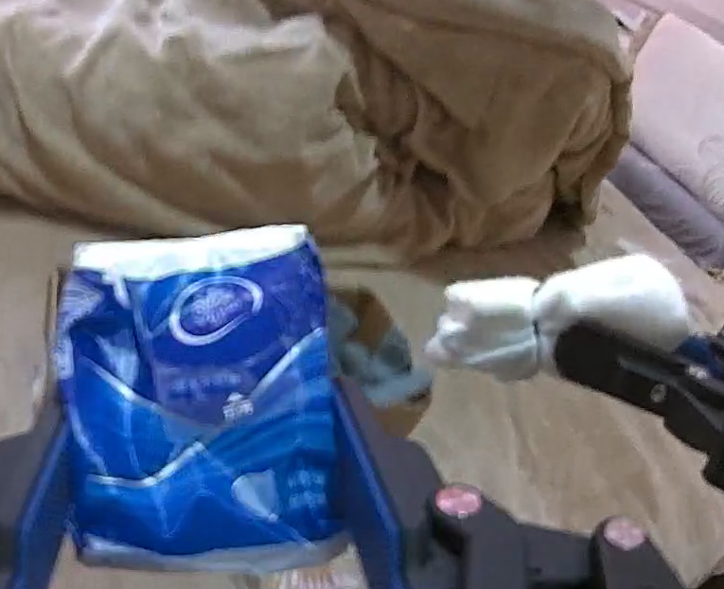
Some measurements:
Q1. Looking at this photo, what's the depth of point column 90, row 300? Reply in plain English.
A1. Looking through the camera, point column 90, row 300 is about 4.3 in away.

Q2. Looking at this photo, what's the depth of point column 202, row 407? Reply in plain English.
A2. Looking through the camera, point column 202, row 407 is about 4.2 in away.

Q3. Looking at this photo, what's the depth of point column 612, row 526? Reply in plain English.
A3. Looking through the camera, point column 612, row 526 is about 3.2 in away.

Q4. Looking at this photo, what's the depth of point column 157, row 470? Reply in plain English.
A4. Looking through the camera, point column 157, row 470 is about 3.9 in away.

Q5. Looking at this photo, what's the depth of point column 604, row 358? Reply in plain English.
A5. Looking through the camera, point column 604, row 358 is about 6.7 in away.

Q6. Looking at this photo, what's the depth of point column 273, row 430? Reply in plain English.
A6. Looking through the camera, point column 273, row 430 is about 4.3 in away.

